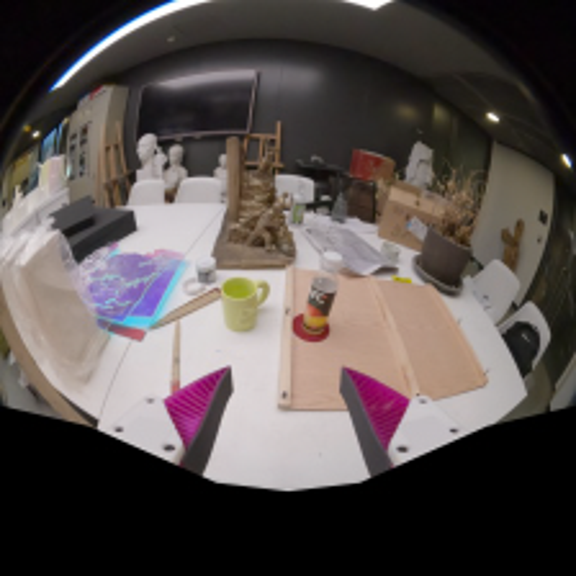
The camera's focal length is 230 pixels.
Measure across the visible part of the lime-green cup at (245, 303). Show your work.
Physical span ≈ 11.3 cm
Edges: (245, 279), (245, 330)
Span in pixels = 330 − 279 = 51 px
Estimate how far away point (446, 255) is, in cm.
68.6
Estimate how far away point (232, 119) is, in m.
1.864
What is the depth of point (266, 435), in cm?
30.6
